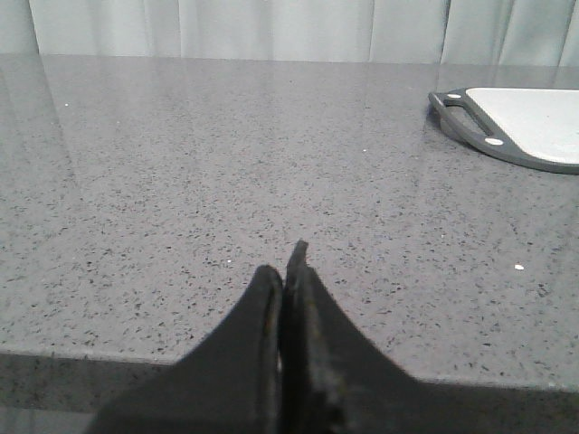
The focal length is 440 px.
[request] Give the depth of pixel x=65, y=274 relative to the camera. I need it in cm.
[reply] 23.7 centimeters
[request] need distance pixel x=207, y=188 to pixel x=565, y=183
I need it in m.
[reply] 0.269 meters
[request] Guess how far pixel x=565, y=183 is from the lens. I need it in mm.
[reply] 337 millimeters
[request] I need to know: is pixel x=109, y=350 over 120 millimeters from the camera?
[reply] Yes
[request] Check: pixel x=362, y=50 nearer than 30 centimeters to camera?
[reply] No
